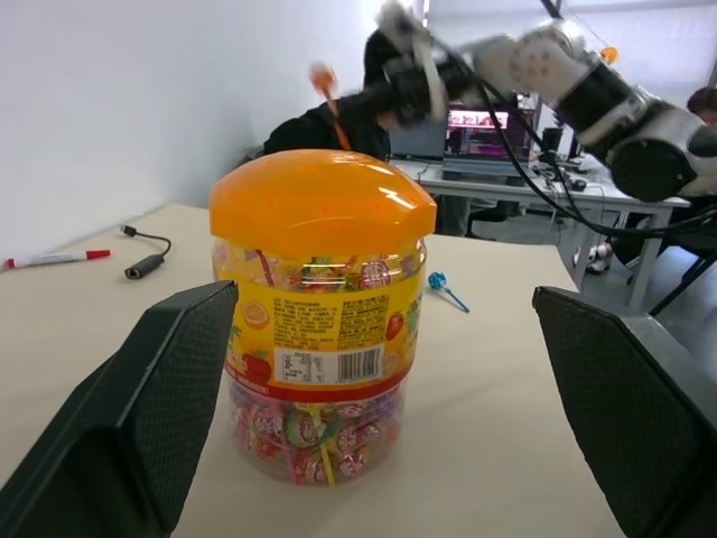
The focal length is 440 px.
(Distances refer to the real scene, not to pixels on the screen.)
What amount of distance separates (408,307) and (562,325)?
17.4 cm

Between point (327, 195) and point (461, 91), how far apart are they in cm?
24.4

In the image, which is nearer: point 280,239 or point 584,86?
point 280,239

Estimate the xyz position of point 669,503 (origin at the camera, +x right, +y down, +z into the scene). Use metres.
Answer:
(0.043, 0.033, 0.061)

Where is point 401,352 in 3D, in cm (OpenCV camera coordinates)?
(2.8, 5.1, 27.4)

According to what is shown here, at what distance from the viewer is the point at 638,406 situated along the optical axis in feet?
0.22

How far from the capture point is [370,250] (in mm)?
228

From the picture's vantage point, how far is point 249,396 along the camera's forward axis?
0.902 ft

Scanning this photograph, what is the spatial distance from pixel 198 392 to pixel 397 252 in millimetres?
173

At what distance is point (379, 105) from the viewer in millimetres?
415

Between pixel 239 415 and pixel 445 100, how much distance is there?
0.32m

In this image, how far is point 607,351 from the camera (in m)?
0.07

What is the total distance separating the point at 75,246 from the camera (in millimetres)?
714

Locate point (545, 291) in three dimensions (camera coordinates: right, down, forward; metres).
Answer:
(0.042, 0.005, 0.100)

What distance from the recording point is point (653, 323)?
73 millimetres

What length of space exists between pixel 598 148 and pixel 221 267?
0.34 metres

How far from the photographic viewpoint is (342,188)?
0.24 m

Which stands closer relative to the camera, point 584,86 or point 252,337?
point 252,337

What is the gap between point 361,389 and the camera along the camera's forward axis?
0.26 metres

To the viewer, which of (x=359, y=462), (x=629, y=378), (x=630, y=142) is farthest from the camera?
(x=630, y=142)

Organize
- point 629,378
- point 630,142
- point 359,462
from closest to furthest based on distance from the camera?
point 629,378, point 359,462, point 630,142

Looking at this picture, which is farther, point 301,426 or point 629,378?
point 301,426

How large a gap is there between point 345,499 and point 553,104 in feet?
1.21
